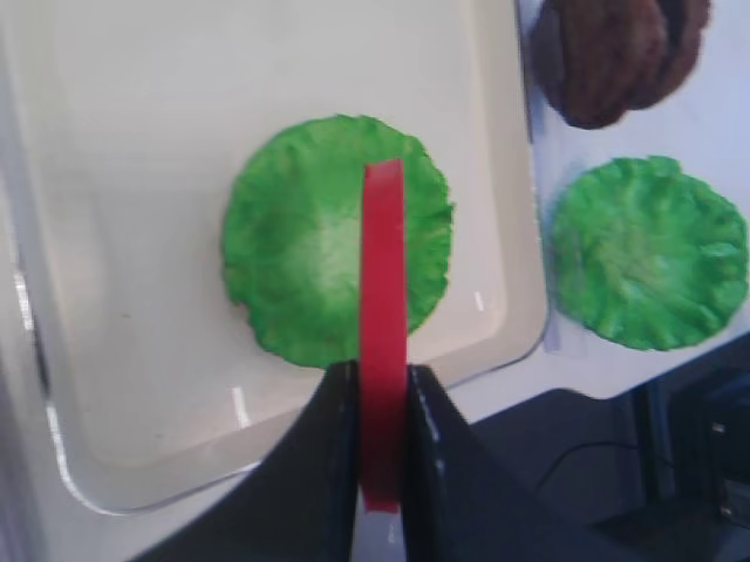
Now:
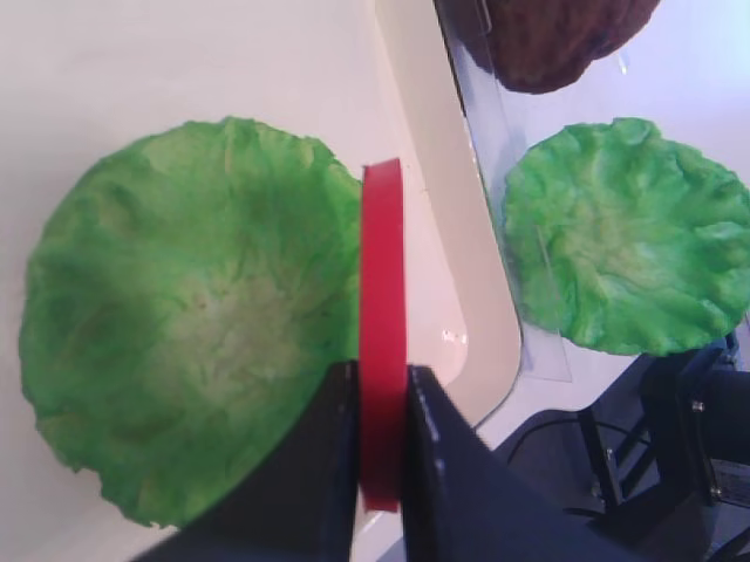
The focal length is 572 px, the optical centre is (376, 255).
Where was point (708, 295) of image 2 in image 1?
[705, 301]
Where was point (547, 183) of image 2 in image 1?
[592, 201]
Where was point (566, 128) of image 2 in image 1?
[613, 159]
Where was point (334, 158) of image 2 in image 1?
[424, 152]
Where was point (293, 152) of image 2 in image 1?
[397, 144]
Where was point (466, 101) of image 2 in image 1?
[537, 130]
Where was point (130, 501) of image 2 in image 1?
[261, 331]
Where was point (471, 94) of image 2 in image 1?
[544, 126]
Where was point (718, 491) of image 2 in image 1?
[729, 511]
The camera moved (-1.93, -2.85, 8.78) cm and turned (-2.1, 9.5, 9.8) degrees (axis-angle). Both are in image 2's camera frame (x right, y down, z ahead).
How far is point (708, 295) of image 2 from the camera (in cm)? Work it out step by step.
Same point in image 1: (705, 301)
Lens distortion: small
With the camera's turn undone = (705, 301) rotated by (2.1, -9.5, -9.8) degrees = (590, 233)
Disparity in x = 590 − 708 = -118 px
Pixels from centre = 590 − 376 = 214 px
Depth = (focal length × move right − pixels from centre × move ahead) ÷ disparity = (572 × (-1.93) − 214 × 8.78) ÷ (-118) = (-1103.96 − 1878.92) ÷ (-118) = -2982.88 ÷ (-118) = 25.3 cm
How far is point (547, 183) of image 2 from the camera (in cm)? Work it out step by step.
Same point in image 1: (592, 201)
Lens distortion: small
With the camera's turn undone = (592, 201) rotated by (2.1, -9.5, -9.8) degrees = (477, 156)
Disparity in x = 477 − 547 = -70 px
Pixels from centre = 477 − 376 = 101 px
Depth = (focal length × move right − pixels from centre × move ahead) ÷ disparity = (572 × (-1.93) − 101 × 8.78) ÷ (-70) = (-1103.96 − 886.78) ÷ (-70) = -1990.74 ÷ (-70) = 28.4 cm
